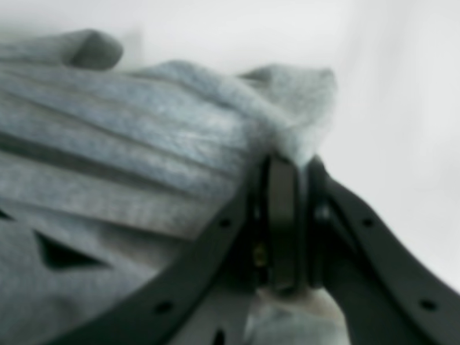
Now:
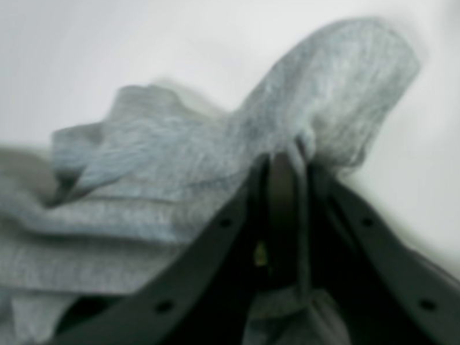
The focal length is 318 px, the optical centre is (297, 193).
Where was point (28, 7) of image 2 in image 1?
out of view
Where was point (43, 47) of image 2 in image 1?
out of view
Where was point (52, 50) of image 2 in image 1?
out of view
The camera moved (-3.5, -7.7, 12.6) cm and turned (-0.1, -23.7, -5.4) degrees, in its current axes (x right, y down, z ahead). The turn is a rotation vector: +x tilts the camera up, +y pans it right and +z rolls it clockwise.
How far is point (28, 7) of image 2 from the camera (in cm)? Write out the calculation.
Same point in image 1: out of view, so can't triangulate
Depth: about 27.4 cm
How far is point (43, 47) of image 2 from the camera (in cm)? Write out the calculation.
Same point in image 1: out of view, so can't triangulate
Depth: about 25.3 cm
